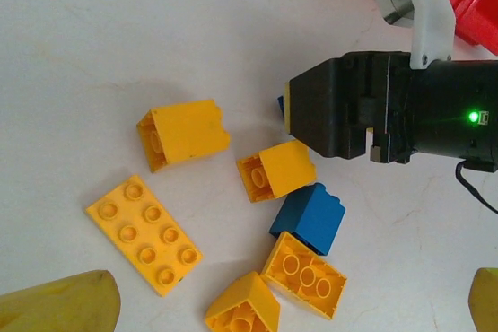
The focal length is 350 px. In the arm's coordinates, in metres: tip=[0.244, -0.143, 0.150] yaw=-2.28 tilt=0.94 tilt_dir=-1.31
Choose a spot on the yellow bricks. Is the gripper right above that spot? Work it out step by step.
Yellow bricks: at (144, 233)
Going straight down, the gripper lands at: (152, 273)
Error right in the image: about -0.007 m
Error up in the image: about 0.022 m
Image right, in the arm's axes = (cos(yaw), sin(yaw)) = (cos(-2.28), sin(-2.28)) = (-0.651, -0.759)
Image up, in the arm's axes = (-sin(yaw), cos(yaw)) = (0.759, -0.651)
Move = error right * image right + error up * image up = -0.007 * (-0.651, -0.759) + 0.022 * (0.759, -0.651) = (0.021, -0.009) m
Goal = tip + move = (0.244, -0.143) + (0.021, -0.009) = (0.265, -0.152) m
Length of the move = sqrt(0.021^2 + (-0.009)^2) = 0.023 m
Lined up (within 0.02 m)? 0.023 >= 0.02, so no
